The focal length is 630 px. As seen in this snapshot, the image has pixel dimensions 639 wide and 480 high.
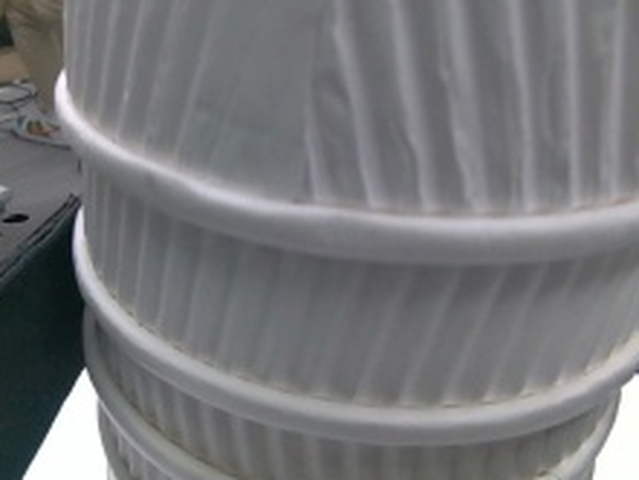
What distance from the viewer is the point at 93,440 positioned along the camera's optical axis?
299 mm

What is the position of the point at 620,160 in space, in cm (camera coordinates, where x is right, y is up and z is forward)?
(2.0, 0.5, 4.2)

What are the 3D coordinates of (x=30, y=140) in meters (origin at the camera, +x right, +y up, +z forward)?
(-0.980, 0.338, 2.073)

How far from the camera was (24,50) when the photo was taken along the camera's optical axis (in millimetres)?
1887

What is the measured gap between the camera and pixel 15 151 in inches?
77.80

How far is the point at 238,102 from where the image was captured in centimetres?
4.0

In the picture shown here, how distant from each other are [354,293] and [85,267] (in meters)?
0.031

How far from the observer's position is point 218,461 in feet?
0.182

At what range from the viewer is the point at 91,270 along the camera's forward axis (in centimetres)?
6.0

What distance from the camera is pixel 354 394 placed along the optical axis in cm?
4.8

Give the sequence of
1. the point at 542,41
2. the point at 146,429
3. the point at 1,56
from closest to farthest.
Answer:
the point at 542,41 → the point at 146,429 → the point at 1,56

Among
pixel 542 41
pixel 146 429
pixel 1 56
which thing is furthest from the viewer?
pixel 1 56

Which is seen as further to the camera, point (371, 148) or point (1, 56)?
point (1, 56)

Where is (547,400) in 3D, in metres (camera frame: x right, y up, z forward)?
(0.018, -0.013, 0.051)

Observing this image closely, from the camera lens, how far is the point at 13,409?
73 millimetres

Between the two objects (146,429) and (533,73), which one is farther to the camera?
(146,429)

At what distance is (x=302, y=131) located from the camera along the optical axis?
39mm

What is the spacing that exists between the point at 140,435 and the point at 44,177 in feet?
6.421

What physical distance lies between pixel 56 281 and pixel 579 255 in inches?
2.55
